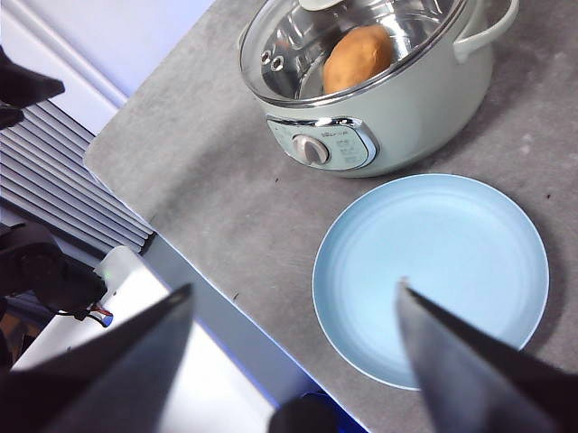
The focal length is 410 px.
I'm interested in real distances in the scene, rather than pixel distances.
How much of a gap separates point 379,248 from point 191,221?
0.919 feet

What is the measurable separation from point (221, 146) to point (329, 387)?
38.4cm

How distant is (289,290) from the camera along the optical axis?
1.441 ft

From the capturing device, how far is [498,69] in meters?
0.448

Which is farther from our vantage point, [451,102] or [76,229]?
[76,229]

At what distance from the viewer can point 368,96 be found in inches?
13.48

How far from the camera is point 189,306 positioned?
125mm

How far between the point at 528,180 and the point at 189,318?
35.7 cm

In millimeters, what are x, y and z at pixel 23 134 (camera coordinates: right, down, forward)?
(-861, -254, 1288)

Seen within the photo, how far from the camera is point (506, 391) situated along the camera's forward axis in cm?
7.8

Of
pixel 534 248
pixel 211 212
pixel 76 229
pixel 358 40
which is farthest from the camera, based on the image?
pixel 76 229

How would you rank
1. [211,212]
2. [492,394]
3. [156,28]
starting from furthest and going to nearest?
[156,28]
[211,212]
[492,394]

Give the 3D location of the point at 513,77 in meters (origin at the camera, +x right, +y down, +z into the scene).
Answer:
(0.231, -0.147, 0.435)

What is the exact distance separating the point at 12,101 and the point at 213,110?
1.127 ft

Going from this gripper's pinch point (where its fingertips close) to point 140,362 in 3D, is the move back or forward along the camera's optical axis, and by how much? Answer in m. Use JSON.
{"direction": "back", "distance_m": 0.040}

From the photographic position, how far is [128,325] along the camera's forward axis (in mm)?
98

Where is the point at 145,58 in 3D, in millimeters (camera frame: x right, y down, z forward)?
(-516, -541, 1406)

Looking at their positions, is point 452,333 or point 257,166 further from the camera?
point 257,166

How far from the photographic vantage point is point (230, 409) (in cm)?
41.4

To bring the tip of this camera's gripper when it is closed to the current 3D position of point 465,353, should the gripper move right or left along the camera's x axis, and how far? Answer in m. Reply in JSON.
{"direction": "right", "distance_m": 0.038}

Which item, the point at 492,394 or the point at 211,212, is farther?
the point at 211,212

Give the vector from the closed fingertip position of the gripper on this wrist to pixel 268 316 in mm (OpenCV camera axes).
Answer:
(-29, 82, 302)

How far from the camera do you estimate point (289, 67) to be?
1.544 ft

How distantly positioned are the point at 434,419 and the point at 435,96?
31.0cm

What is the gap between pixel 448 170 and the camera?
1.374 feet

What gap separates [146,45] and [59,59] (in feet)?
0.898

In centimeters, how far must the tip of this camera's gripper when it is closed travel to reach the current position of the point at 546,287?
25.7
